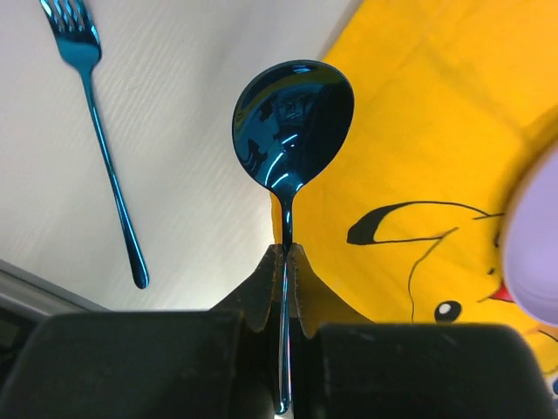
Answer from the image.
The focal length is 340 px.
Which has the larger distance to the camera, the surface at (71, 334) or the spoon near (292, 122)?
spoon near (292, 122)
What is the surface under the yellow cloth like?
It is a pale, whitish flat surface, like a tabletop.
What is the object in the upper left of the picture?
It is a shiny blue fork.
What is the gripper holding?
A shiny blue spoon
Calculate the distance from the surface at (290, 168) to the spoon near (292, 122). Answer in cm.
1.7
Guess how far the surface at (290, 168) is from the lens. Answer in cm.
13.1
